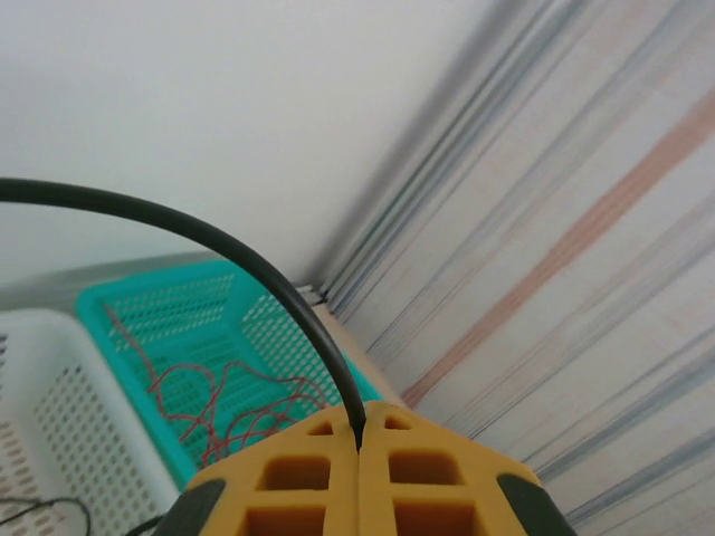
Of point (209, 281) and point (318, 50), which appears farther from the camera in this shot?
point (209, 281)

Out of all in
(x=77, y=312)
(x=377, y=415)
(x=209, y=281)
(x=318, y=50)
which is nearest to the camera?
(x=377, y=415)

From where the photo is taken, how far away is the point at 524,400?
2.272 ft

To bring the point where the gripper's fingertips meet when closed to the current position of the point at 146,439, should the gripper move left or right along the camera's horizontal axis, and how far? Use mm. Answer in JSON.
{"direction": "left", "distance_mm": 170}

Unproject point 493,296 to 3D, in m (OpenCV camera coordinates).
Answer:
(0.227, 0.051, 0.705)

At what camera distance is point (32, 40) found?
306 mm

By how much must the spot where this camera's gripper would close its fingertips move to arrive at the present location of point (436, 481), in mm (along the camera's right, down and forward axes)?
(13, 2, -22)

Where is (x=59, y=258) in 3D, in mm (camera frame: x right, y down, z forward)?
(-313, -7, 460)

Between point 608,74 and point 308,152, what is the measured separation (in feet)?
1.381

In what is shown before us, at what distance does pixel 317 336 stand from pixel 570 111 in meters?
0.666

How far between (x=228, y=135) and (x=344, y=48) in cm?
16.8

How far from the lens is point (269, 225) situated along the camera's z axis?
67.7 centimetres

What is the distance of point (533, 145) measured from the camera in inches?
25.49

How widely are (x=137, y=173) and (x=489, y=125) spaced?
0.509 metres

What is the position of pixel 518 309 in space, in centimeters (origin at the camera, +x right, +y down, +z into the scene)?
(26.1, 7.0, 68.4)

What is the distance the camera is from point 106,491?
355 mm

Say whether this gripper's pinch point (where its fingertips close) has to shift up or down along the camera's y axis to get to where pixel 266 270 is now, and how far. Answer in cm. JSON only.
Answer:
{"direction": "up", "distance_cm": 3.3}

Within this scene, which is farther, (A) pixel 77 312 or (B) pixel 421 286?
(B) pixel 421 286

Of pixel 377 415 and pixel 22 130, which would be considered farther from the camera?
pixel 22 130

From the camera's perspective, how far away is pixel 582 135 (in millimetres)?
610

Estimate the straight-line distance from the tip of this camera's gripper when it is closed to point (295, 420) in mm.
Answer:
515

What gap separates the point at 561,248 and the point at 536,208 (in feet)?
0.229

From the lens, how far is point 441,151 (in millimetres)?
710

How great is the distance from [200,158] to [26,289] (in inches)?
9.20

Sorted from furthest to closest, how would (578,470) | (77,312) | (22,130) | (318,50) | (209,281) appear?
1. (578,470)
2. (209,281)
3. (318,50)
4. (77,312)
5. (22,130)

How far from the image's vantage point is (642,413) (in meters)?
0.603

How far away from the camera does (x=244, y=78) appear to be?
443 millimetres
